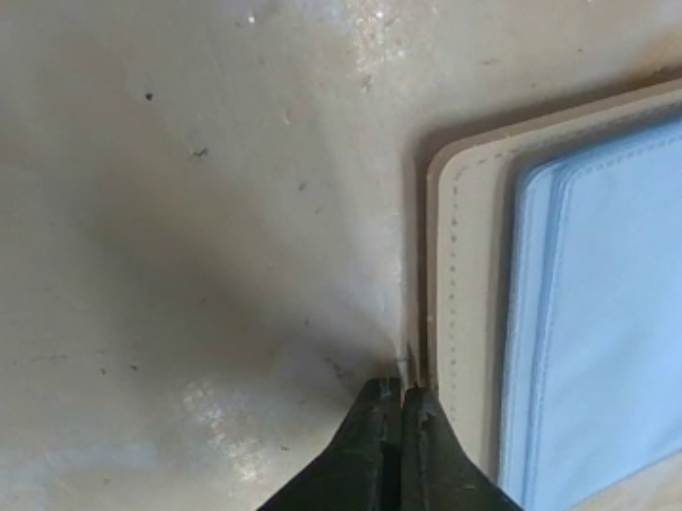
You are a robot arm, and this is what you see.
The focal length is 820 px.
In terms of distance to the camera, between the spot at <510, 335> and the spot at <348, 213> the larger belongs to the spot at <510, 335>.
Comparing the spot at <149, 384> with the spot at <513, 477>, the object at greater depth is the spot at <513, 477>.
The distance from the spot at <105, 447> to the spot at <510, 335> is 7.0 centimetres.
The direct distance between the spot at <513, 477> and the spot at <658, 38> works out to 9.0 centimetres.
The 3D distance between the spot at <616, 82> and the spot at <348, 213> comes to 4.9 centimetres.
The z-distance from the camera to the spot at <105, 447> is 12.9 centimetres.
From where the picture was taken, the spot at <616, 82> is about 13.2 centimetres away.
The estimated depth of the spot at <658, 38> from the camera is 13.0 centimetres.
